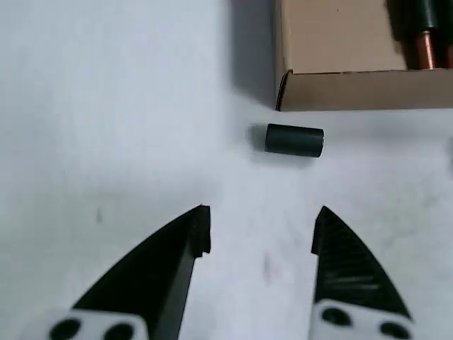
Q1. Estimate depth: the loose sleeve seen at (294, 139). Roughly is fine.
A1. The loose sleeve seen at (294, 139) is at a depth of 8 inches.

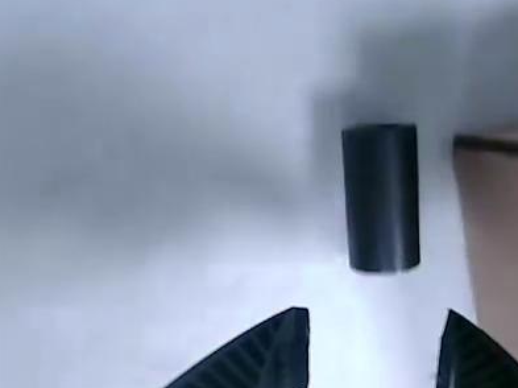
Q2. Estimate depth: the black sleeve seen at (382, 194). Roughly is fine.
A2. The black sleeve seen at (382, 194) is at a depth of 5 inches.

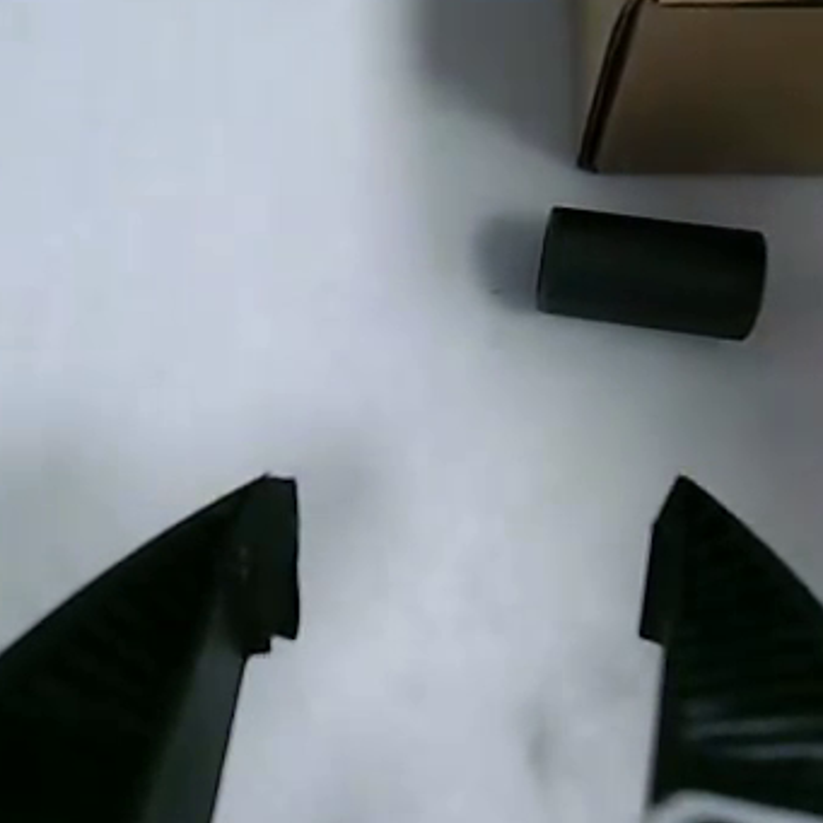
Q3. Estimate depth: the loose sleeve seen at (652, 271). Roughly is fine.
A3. The loose sleeve seen at (652, 271) is at a depth of 7 inches.

